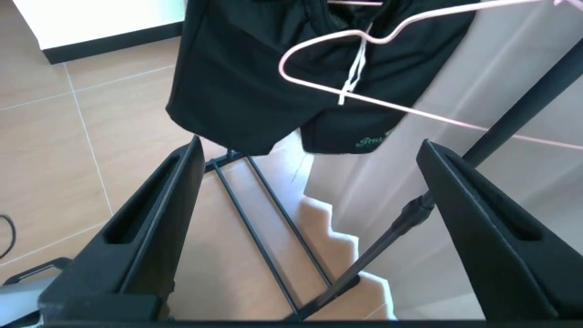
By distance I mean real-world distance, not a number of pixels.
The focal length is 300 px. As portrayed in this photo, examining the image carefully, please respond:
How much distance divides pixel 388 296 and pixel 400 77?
0.977 meters

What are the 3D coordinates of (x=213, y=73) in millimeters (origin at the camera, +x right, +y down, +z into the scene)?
(-152, -186, 592)

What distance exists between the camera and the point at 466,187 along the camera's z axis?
113 mm

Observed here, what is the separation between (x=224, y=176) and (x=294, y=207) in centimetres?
36.7

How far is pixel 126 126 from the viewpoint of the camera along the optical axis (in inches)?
58.19

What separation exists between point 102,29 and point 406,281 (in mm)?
2017

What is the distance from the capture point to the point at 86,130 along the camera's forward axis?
4.671ft

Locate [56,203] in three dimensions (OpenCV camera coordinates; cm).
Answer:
(-96.9, 16.0, 120.3)

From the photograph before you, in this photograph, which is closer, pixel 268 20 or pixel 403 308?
pixel 268 20

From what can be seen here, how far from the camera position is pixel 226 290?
112.7 centimetres

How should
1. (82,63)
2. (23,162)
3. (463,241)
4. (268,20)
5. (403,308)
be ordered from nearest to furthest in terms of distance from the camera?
(463,241), (268,20), (403,308), (23,162), (82,63)

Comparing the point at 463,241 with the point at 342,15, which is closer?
the point at 463,241

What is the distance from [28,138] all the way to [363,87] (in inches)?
62.15

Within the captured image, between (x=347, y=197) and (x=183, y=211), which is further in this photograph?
(x=347, y=197)

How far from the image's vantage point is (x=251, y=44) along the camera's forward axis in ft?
1.702

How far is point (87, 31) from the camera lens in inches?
64.06

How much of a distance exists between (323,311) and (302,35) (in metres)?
1.029

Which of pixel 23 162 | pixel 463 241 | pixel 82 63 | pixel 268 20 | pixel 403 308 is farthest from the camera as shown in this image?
pixel 82 63

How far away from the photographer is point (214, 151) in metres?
1.478

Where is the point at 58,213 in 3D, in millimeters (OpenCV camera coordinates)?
(-940, 198, 1181)

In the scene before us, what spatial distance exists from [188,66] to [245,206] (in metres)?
0.842

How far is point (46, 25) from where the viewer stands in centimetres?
150.3

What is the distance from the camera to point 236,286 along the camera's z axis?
1.141m
